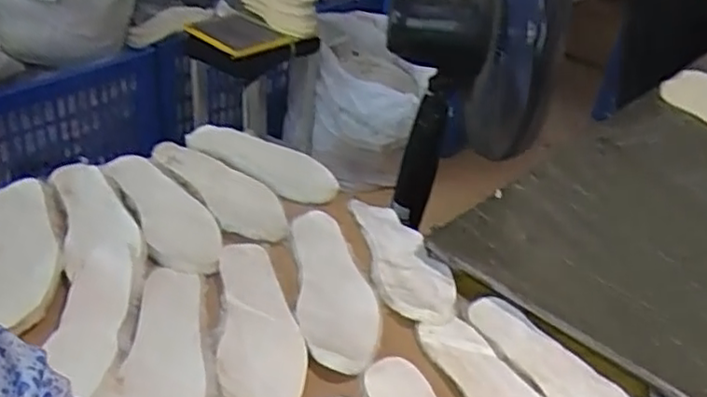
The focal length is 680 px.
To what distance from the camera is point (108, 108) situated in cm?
179.4

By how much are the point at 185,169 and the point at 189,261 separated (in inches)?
8.02

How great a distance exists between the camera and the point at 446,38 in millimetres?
998

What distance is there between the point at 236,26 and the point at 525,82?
1.052 metres

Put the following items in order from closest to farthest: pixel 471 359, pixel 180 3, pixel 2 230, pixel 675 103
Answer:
pixel 471 359
pixel 2 230
pixel 675 103
pixel 180 3

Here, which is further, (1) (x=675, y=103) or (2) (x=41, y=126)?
(2) (x=41, y=126)

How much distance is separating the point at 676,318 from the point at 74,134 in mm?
1461

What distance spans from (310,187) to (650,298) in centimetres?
47.5

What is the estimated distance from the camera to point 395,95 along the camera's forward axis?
1.926 metres

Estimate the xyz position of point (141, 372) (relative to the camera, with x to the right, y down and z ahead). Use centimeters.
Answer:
(-21.3, 17.5, 67.9)

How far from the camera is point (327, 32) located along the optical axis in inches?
92.14

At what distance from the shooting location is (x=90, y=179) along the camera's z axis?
0.937 m

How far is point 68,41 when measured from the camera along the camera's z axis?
170.8 cm

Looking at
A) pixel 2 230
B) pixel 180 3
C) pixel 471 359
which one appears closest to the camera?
pixel 471 359

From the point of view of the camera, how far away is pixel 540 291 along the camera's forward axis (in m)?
0.815

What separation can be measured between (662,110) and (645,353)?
680mm

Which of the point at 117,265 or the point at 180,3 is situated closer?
the point at 117,265

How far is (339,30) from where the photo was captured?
2272 mm

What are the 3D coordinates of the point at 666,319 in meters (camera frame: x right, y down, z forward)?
(0.380, 0.147, 0.821)

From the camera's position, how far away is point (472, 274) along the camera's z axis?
2.831 feet

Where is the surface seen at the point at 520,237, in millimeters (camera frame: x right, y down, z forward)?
(229, 53, 922)

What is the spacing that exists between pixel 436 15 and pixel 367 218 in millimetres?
318

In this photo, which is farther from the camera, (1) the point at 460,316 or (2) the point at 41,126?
(2) the point at 41,126
